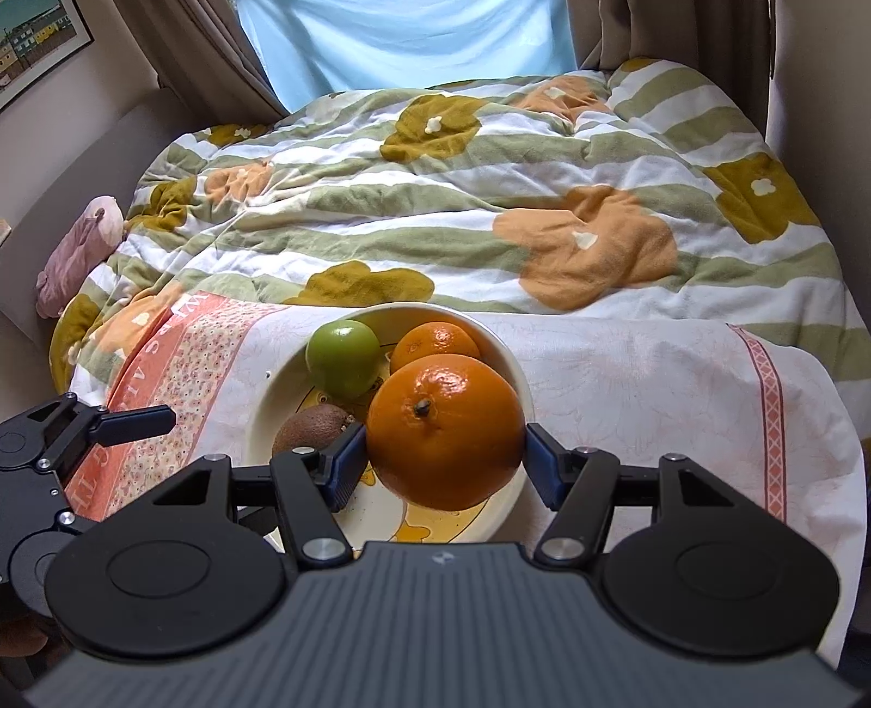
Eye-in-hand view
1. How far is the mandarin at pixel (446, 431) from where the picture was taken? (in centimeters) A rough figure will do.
12 cm, roughly.
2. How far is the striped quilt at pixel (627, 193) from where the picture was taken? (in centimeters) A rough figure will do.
59 cm, roughly.
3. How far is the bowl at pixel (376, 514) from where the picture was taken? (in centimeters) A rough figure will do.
24 cm, roughly.
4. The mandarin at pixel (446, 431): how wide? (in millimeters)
roughly 52 mm
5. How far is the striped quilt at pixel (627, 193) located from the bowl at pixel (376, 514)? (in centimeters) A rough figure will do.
~61 cm
